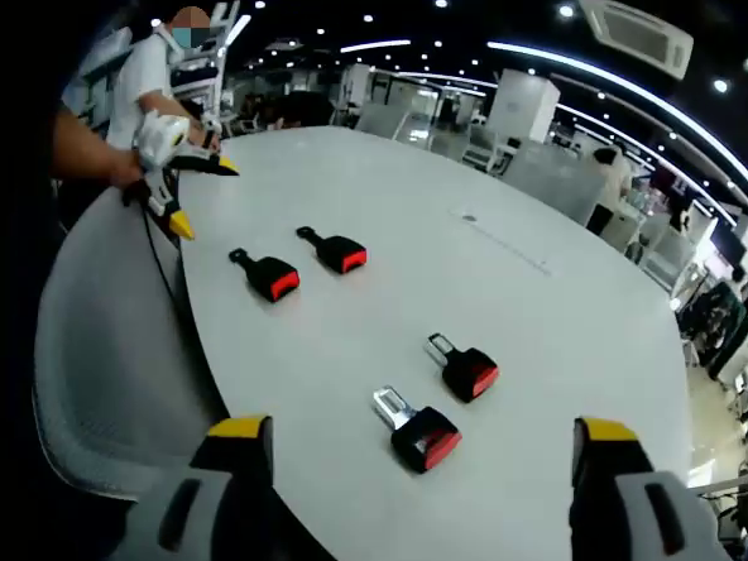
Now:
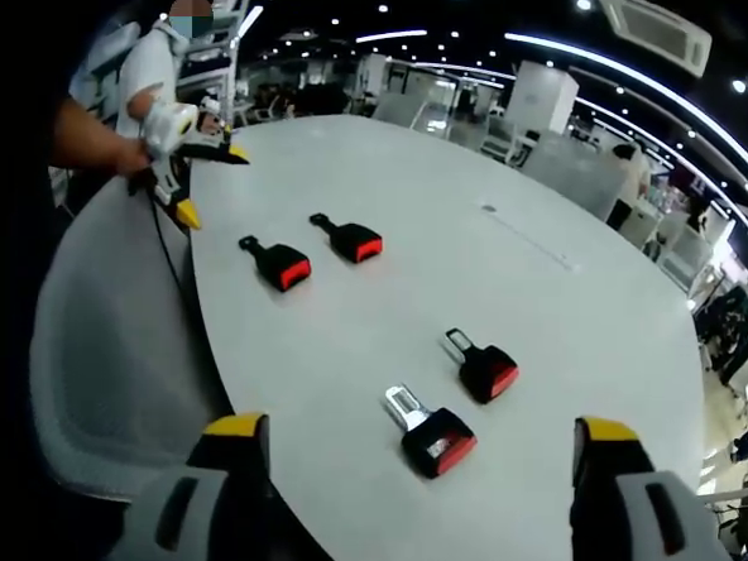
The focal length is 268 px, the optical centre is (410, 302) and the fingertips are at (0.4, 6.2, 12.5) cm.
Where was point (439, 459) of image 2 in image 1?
[426, 454]
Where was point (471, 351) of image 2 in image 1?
[453, 354]
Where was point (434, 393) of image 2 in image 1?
[419, 394]
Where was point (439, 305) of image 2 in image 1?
[421, 311]
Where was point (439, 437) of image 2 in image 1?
[424, 434]
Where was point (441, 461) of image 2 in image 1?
[429, 457]
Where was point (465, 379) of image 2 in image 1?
[448, 380]
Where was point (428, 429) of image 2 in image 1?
[414, 427]
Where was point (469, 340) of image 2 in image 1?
[451, 344]
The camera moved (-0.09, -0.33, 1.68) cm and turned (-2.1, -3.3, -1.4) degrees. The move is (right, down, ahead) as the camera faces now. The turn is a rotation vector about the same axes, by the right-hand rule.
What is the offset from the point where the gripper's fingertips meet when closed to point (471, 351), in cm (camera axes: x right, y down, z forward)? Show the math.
Same point in image 1: (453, 354)
Lens distortion: small
Without the rotation = (453, 354) rotated by (2.1, 3.3, 1.4) degrees = (467, 346)
Parallax in y = 346 - 351 = -5 px, too small to triangulate
Depth by eye ~ 27.3 cm
Right of the camera ~ 6.4 cm
Down from the camera ~ 5.2 cm
From the fingertips = (right, down, depth) - fingertips = (6.4, 5.2, 27.3) - (0.4, 6.2, 12.5) = (6.0, -1.0, 14.8) cm
Between the fingers? no
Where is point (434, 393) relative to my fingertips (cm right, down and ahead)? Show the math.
Same point in image 1: (419, 394)
Lens distortion: small
Without the rotation = (419, 394) rotated by (2.1, 3.3, 1.4) degrees = (432, 384)
Parallax in y = 384 - 393 = -9 px, too small to triangulate
Depth by eye ~ 24.9 cm
Right of the camera ~ 2.3 cm
Down from the camera ~ 8.8 cm
From the fingertips = (right, down, depth) - fingertips = (2.3, 8.8, 24.9) - (0.4, 6.2, 12.5) = (1.9, 2.6, 12.4) cm
Between the fingers? no
